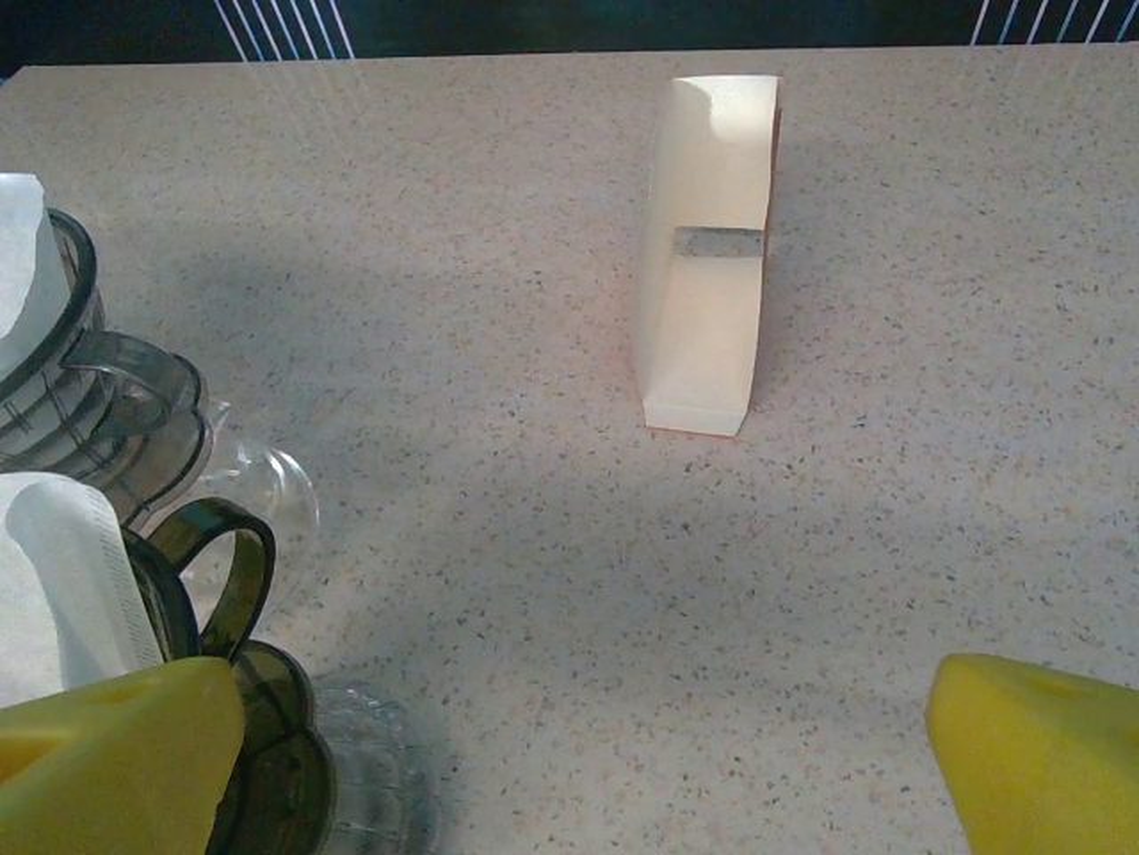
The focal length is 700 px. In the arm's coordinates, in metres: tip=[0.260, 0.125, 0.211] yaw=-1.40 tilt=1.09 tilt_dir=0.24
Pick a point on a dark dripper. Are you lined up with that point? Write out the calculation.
Dark dripper: pixel (282, 777)
Spot straight below the gripper: (651, 846)
Error right in the picture ≈ -0.095 m
Error up in the picture ≈ 0.008 m
Picture right, in the arm's axes = (cos(yaw), sin(yaw)) = (cos(-1.40), sin(-1.40)) = (0.170, -0.985)
Picture up, in the arm's axes = (-sin(yaw), cos(yaw)) = (0.985, 0.170)
Move = error right × picture right + error up × picture up = -0.095 × (0.170, -0.985) + 0.008 × (0.985, 0.170) = (-0.008, 0.095) m
Target = tip + move = (0.260, 0.125) + (-0.008, 0.095) = (0.252, 0.220) m
Distance to move = √((-0.008)² + 0.095²) = 0.095 m
Lined up (within 0.02 m)? 0.095 ≥ 0.02, so no
